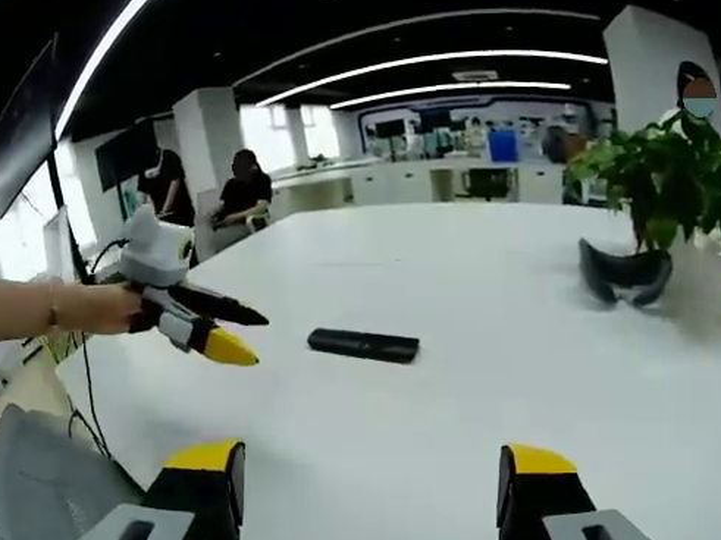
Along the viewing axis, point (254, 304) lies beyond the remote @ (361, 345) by 0.195 meters.
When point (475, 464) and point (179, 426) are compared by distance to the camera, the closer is point (475, 464).
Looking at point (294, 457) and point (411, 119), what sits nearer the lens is point (294, 457).
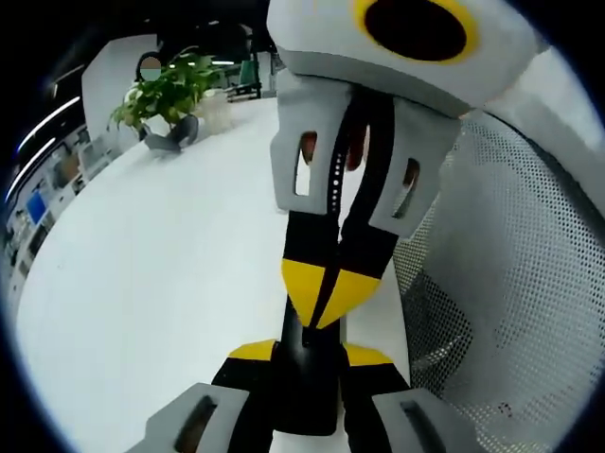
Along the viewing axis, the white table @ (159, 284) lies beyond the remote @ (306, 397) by 0.078 meters.
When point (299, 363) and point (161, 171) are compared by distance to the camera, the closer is point (299, 363).
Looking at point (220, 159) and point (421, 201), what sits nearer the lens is point (421, 201).
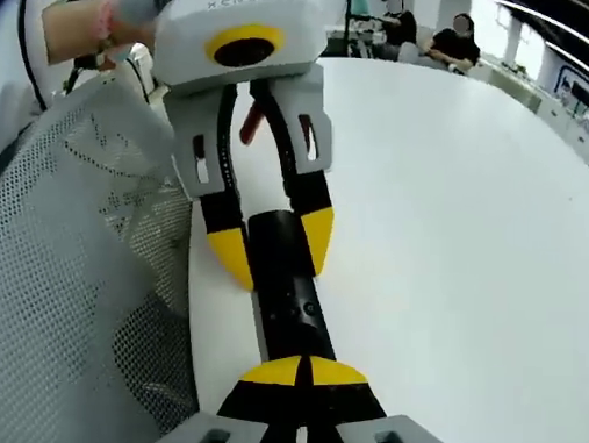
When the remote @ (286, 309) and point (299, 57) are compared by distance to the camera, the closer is point (299, 57).
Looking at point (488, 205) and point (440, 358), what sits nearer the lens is point (440, 358).
